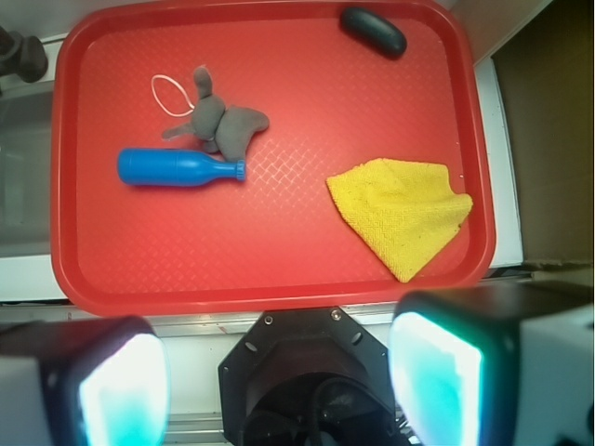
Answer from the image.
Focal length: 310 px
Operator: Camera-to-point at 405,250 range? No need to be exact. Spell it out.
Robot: eleven inches
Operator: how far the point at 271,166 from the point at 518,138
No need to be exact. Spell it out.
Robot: ten inches
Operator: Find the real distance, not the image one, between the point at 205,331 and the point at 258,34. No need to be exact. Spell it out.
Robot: twelve inches
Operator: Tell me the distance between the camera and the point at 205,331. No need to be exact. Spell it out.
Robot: twelve inches
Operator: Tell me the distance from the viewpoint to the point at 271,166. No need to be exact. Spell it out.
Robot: twelve inches
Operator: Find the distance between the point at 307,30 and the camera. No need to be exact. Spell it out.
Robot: twelve inches
